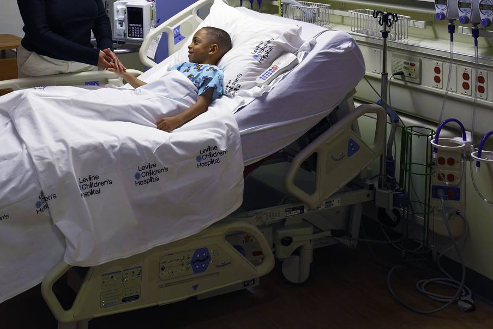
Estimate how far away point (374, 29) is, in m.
3.623
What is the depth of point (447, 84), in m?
3.189
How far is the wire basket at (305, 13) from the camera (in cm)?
407.8
